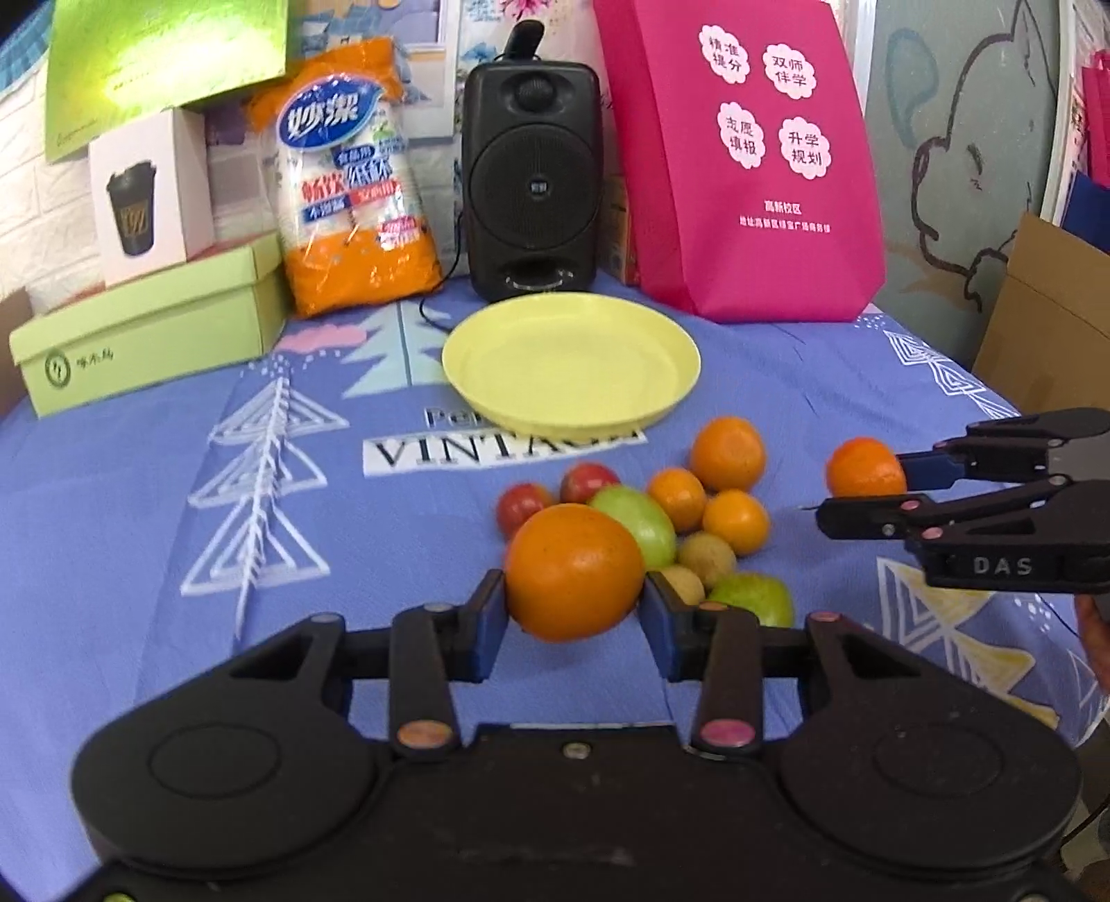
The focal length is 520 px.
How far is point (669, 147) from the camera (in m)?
0.374
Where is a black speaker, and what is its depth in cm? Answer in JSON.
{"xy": [529, 114], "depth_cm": 37.7}
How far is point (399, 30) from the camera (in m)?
0.371
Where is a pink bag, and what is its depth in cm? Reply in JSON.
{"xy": [746, 155], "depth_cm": 42.3}
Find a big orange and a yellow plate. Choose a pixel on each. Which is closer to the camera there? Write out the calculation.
Big orange: at (572, 562), depth: about 13.6 cm
Yellow plate: at (560, 368), depth: about 37.8 cm
Comparison: 13.6 < 37.8
Closer: big orange
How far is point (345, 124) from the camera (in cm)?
36.5
